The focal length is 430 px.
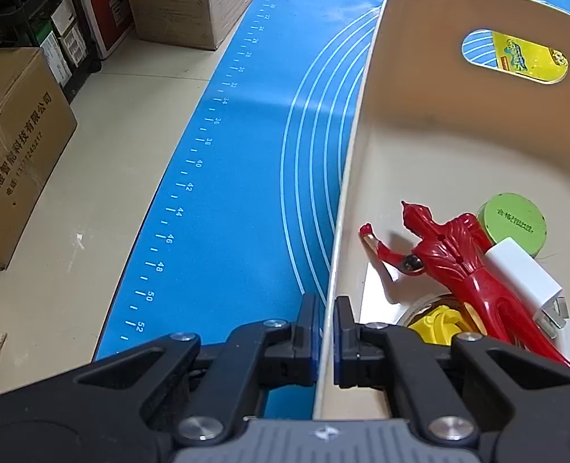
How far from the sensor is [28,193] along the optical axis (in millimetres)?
758

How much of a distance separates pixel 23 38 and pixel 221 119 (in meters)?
0.729

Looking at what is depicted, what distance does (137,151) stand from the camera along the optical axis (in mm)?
853

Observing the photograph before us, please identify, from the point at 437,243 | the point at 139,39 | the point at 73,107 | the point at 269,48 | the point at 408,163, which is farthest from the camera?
the point at 139,39

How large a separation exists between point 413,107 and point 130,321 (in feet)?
0.781

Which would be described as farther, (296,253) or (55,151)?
(55,151)

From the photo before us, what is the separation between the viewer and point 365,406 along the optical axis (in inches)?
8.22

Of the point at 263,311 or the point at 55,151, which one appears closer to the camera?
the point at 263,311

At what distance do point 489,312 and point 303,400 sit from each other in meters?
0.105

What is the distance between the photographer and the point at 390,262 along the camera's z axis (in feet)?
0.799

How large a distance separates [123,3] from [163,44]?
163 mm

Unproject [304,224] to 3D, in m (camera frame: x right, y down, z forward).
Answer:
(0.012, -0.005, 0.270)

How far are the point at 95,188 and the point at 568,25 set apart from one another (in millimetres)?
832

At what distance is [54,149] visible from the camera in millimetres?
818

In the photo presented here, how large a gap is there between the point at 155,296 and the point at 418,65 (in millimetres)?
226

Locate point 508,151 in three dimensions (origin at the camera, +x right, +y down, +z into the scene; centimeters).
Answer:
(16.8, -6.0, 28.7)

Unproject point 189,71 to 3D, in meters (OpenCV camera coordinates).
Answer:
(-0.237, -0.383, 0.969)

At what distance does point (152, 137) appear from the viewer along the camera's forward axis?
34.29 inches

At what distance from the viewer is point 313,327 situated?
4.51 inches

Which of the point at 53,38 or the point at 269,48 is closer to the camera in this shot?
the point at 269,48

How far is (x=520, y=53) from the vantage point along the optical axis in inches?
13.46

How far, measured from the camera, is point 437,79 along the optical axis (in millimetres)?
269

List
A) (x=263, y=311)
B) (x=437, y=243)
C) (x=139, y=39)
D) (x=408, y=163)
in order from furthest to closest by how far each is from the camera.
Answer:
(x=139, y=39)
(x=408, y=163)
(x=263, y=311)
(x=437, y=243)
